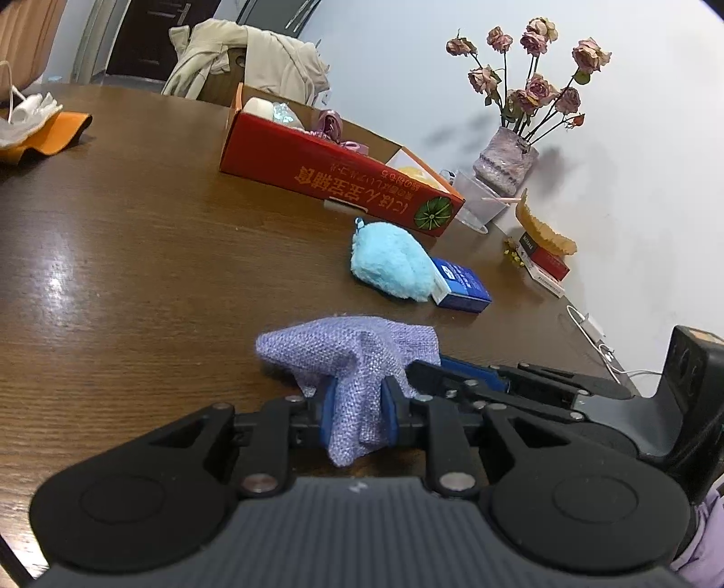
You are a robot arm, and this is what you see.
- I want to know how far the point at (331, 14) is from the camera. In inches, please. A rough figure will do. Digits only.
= 72
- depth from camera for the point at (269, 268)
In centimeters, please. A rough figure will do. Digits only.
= 24
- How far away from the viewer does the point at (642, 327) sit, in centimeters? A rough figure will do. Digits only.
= 55
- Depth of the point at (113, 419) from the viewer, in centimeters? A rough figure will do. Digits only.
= 11
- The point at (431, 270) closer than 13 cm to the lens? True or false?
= false
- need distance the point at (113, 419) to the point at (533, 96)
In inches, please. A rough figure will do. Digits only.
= 34
